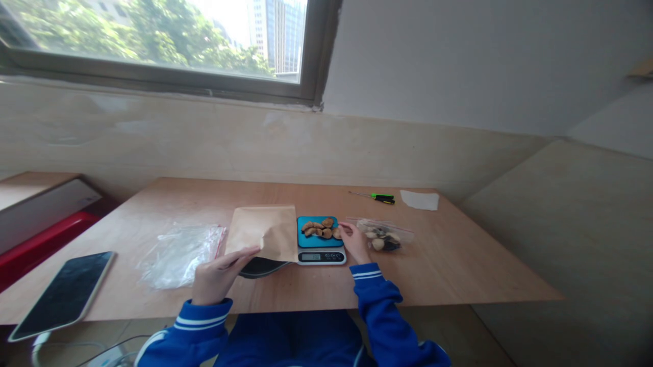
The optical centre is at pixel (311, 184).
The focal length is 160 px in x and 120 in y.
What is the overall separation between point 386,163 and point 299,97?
1.427 feet

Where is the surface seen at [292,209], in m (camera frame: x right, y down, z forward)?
(-0.060, 0.101, 0.505)

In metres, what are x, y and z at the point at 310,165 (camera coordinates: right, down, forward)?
(-0.004, -0.099, 0.631)

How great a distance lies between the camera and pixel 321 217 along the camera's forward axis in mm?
518

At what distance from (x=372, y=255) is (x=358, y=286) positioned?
0.488 feet

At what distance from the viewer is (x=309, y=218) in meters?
0.512

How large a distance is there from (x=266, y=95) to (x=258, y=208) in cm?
42.8

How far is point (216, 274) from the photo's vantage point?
0.821ft

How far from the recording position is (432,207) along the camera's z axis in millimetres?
658

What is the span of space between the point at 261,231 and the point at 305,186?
366mm

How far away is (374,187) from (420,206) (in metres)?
0.201

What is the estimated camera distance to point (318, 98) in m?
0.465

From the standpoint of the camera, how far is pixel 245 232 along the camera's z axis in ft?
1.270

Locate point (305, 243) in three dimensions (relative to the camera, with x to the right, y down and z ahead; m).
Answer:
(-0.016, 0.212, 0.440)

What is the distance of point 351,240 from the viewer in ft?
1.289

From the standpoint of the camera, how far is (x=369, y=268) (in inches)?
13.54

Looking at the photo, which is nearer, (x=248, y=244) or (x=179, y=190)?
(x=248, y=244)

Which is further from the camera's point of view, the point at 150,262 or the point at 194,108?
the point at 194,108

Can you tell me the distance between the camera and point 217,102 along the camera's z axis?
1.490 feet

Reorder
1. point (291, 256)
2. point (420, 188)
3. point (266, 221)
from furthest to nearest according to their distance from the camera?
point (420, 188) > point (266, 221) > point (291, 256)

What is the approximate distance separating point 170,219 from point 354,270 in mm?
531

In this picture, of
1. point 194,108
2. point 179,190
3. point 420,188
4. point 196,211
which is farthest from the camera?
point 420,188
